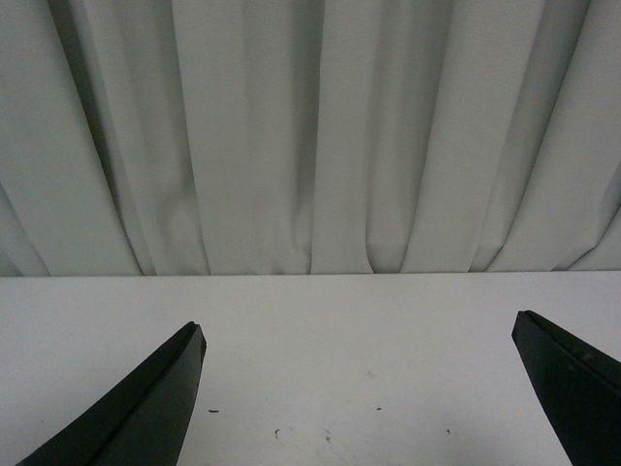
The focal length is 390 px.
The nearer to the camera, of the surface at (x=249, y=55) and the surface at (x=577, y=204), is the surface at (x=249, y=55).
The segment joining the surface at (x=13, y=124) and the surface at (x=80, y=257) has a length of nineteen centimetres.
In this photo, of the surface at (x=80, y=257) and the surface at (x=101, y=80), the one closer to the camera is the surface at (x=101, y=80).
The surface at (x=406, y=80) has a depth from the camera of forty centimetres.
As far as I can tell, the surface at (x=13, y=124) is forty-one centimetres from the camera.
Measured from the camera, the surface at (x=604, y=38) is thirty-six centimetres away.
